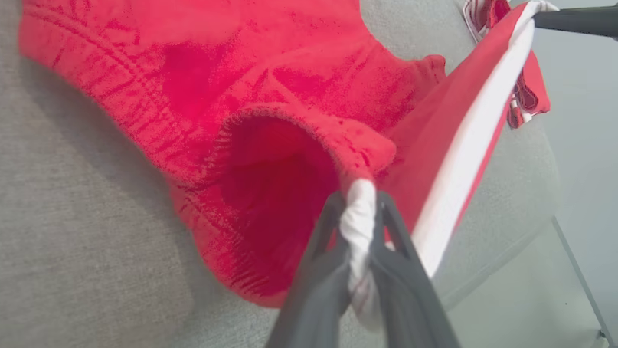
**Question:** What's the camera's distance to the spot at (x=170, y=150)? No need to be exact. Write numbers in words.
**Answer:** One hundred fifty-four millimetres.

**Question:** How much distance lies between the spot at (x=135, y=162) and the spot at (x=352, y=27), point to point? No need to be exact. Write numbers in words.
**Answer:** One hundred seventy-eight millimetres.

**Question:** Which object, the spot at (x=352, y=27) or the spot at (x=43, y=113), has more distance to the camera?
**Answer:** The spot at (x=352, y=27).

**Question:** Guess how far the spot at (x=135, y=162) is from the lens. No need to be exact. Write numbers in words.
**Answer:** One hundred sixty-five millimetres.

